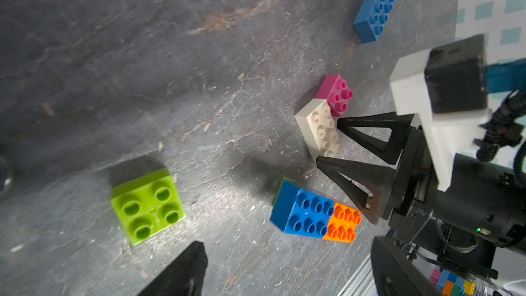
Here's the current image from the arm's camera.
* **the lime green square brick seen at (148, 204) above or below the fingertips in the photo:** above
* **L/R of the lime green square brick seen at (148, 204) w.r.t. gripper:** left
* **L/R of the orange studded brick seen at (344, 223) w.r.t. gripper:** right
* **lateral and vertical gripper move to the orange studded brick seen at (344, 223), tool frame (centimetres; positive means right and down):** [5.5, 6.6]
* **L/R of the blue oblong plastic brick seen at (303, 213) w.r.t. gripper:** right
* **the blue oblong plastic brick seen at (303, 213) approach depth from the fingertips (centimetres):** 5.0
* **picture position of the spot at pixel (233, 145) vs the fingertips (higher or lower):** higher
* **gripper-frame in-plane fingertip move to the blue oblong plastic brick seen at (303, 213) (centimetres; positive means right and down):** [1.3, 2.6]
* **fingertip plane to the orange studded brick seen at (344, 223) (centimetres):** 7.7
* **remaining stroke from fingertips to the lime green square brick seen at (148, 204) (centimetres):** 3.1
